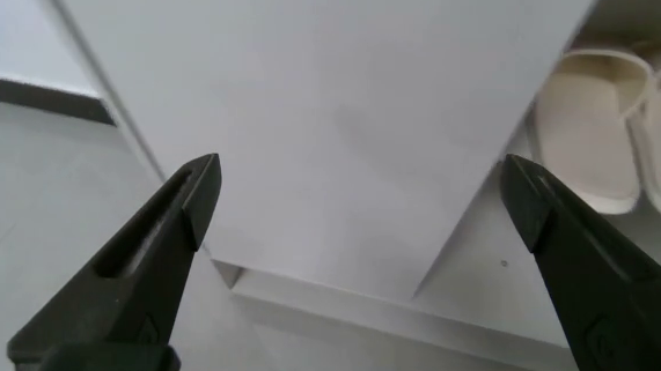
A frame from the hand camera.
What distance separates point (x=366, y=203) from the camera?
(A) 888 mm (B) 317 mm (C) 531 mm
(B) 317 mm
Who is nearer to the camera, point (x=191, y=179) or point (x=158, y=311)?
(A) point (x=191, y=179) (B) point (x=158, y=311)
(B) point (x=158, y=311)
i need the depth for point (x=502, y=26)
(A) 332 mm (B) 171 mm
(B) 171 mm
what is distance of point (x=123, y=271) to the camera
(A) 82 mm (B) 48 mm
(A) 82 mm
What's the camera's distance to point (x=660, y=292)?
(A) 16 mm (B) 34 mm (C) 156 mm (D) 72 mm
(D) 72 mm
Please report the distance between the lens and point (x=269, y=214).
(A) 372 mm (B) 693 mm (C) 200 mm
(A) 372 mm
Q: distance between point (x=269, y=214) and point (x=123, y=271)?
(A) 291 mm (B) 409 mm
(A) 291 mm
Length of the straight line joining point (x=191, y=179) and point (x=158, y=311)?
(A) 68 mm (B) 38 mm
(B) 38 mm
